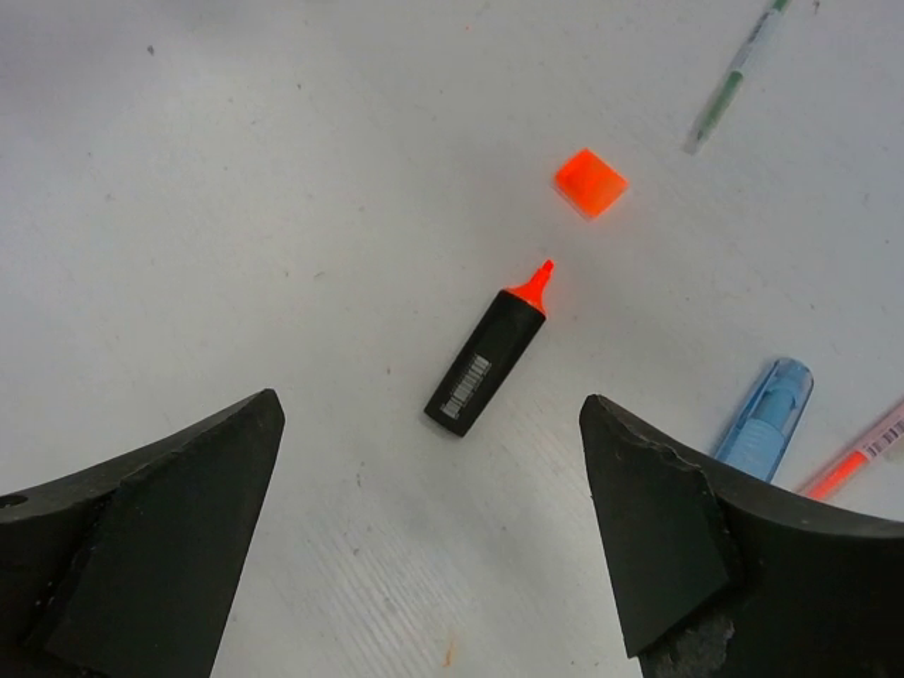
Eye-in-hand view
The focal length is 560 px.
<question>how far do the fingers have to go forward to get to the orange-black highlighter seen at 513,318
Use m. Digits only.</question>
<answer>0.102</answer>
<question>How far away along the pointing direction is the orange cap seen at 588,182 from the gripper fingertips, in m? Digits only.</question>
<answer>0.171</answer>
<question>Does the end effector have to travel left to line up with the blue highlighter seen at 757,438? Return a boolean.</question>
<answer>False</answer>
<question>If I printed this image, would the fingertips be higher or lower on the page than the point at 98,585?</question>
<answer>Higher</answer>
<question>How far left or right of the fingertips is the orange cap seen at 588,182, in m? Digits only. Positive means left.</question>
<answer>-0.077</answer>
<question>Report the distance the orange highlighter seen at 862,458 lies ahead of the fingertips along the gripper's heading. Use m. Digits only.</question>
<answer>0.039</answer>
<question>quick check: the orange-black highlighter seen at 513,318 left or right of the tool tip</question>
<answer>right</answer>
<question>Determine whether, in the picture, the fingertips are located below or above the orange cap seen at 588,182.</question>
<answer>Below</answer>
